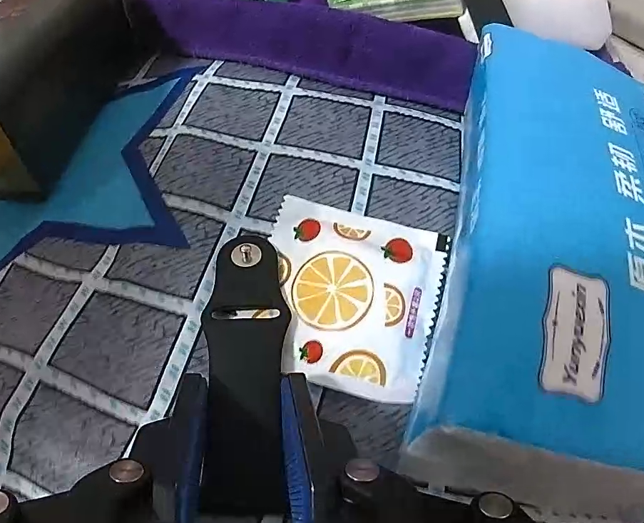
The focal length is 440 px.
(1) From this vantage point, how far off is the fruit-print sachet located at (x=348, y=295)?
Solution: 14.3 centimeters
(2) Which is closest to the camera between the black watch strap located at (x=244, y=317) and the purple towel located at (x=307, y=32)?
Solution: The black watch strap
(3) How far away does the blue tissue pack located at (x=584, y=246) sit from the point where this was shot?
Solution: 8.8 centimeters
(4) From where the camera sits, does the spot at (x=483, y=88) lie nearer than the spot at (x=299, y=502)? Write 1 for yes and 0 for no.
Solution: 0
